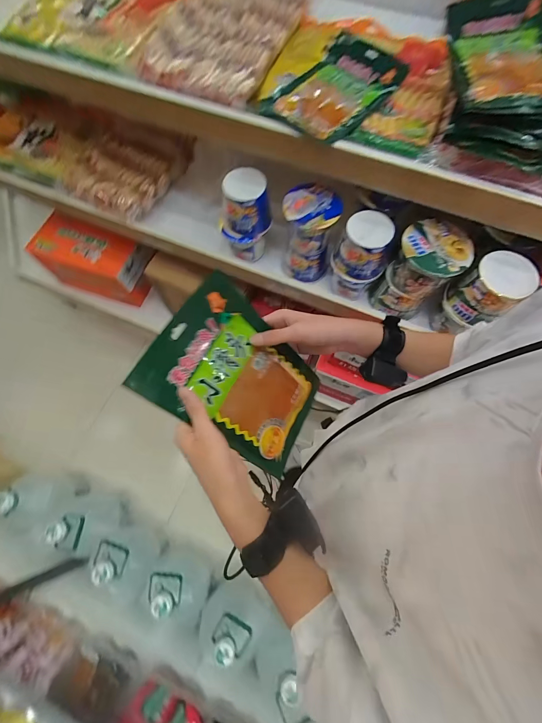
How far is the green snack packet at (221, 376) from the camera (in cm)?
42.6
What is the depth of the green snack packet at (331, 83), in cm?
61.1
